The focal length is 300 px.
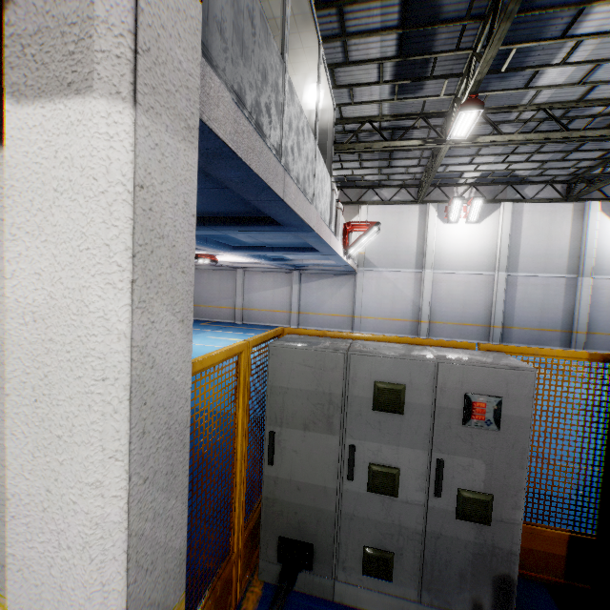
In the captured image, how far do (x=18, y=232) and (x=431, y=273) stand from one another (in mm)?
18917

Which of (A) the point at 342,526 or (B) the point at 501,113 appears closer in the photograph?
(A) the point at 342,526

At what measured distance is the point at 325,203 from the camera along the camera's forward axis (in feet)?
22.8

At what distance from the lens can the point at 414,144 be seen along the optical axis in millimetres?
11023

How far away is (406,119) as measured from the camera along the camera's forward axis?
11.1 m

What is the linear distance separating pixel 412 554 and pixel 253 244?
331 inches

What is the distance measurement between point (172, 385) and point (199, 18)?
1706mm

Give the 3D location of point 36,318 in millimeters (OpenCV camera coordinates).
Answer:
(-989, 51, 1124)

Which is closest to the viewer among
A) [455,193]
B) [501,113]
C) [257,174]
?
[257,174]

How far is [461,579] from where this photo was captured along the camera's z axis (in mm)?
2385

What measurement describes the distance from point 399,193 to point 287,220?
15.6 metres

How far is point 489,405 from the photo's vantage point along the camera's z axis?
2268 mm

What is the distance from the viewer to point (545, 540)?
2.93 m

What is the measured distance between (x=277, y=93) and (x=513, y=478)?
437 cm

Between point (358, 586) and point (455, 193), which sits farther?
point (455, 193)

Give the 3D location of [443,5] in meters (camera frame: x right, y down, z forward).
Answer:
(3.11, -6.73, 6.85)

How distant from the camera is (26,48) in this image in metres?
1.08

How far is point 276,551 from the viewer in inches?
108

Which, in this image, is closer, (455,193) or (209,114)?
(209,114)

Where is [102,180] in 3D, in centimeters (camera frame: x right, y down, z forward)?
(-70, -43, 106)

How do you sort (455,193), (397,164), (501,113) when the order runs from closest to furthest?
(501,113) → (397,164) → (455,193)

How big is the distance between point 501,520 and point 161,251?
2.97 m

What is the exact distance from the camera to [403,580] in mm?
2488
